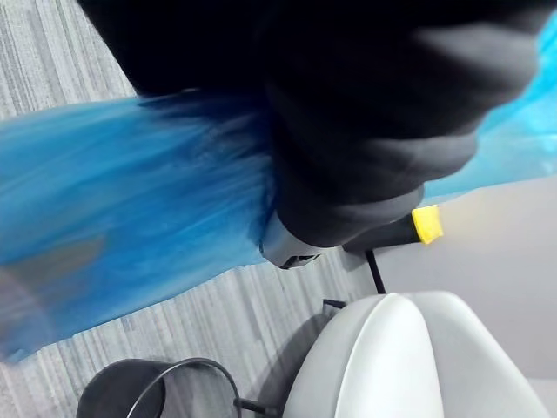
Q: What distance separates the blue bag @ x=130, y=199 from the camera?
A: about 9.0 cm
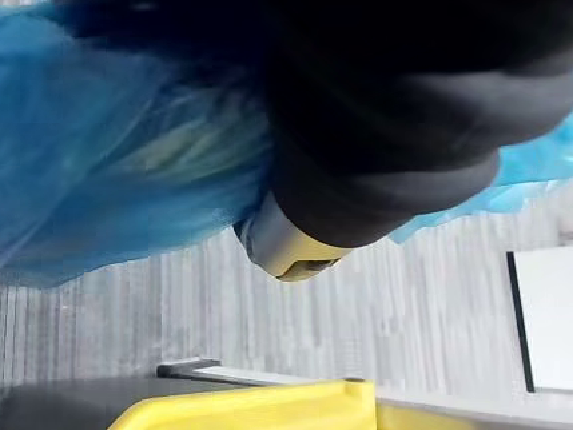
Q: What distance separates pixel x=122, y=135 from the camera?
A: about 8.8 cm
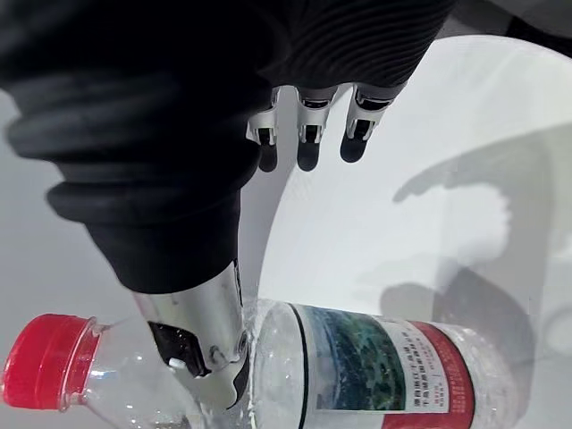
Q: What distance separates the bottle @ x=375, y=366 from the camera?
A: about 11.4 cm
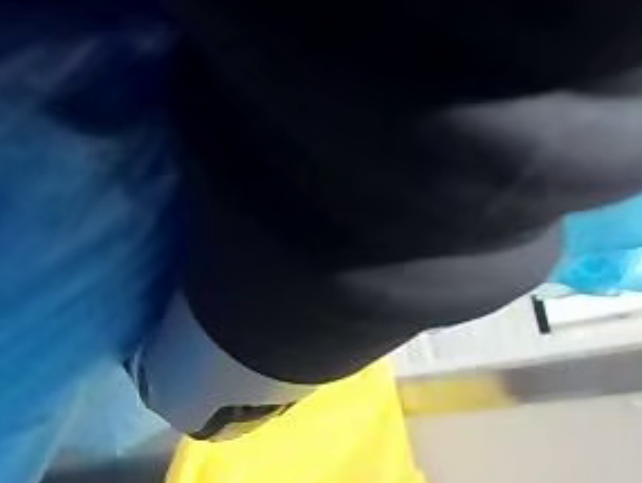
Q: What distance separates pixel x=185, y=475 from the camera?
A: about 38.6 cm
